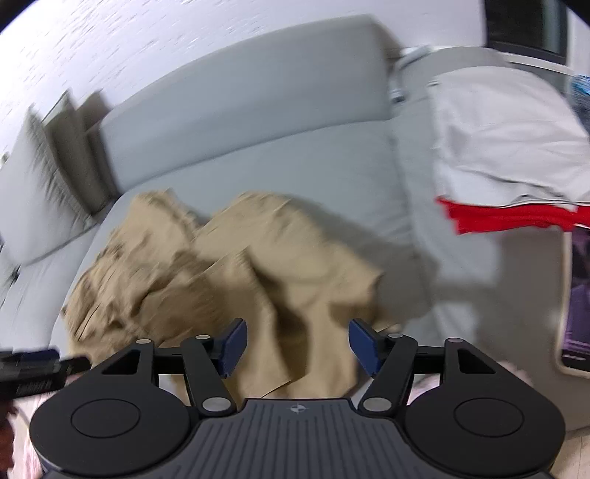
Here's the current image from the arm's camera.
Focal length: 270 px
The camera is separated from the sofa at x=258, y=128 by 24.6 in.
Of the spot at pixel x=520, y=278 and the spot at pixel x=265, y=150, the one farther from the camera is the spot at pixel x=265, y=150.
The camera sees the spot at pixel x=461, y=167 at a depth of 10.3 in.
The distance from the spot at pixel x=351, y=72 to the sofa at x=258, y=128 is 10.4 in.
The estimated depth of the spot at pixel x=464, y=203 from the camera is 10.3 in.
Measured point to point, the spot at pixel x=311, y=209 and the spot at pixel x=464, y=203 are 9.2 in apart.
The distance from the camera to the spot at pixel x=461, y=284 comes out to 10.9 in.
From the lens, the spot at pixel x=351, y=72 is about 20.5 in away.
